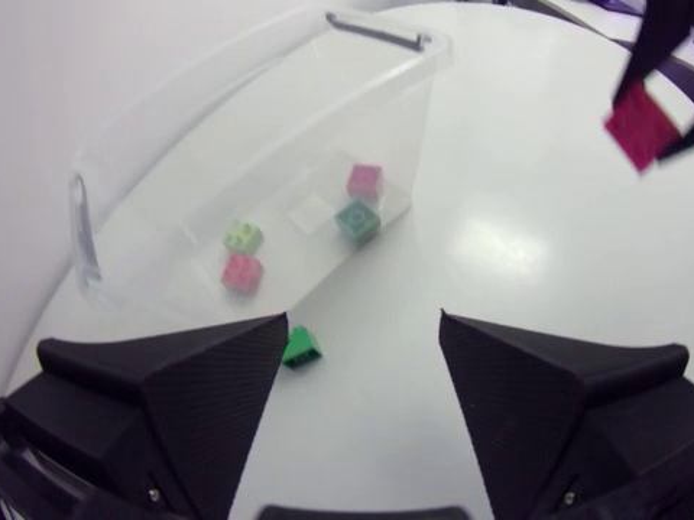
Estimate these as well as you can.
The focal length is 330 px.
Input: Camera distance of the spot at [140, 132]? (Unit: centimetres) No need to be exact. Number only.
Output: 23
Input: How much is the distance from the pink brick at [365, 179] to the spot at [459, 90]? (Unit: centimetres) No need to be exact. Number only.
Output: 31
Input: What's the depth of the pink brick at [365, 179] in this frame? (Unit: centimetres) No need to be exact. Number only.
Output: 24
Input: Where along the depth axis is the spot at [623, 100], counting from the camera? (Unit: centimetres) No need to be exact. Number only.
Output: 9
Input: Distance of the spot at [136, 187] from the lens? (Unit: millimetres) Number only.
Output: 247
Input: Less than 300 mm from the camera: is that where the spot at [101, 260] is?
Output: Yes.
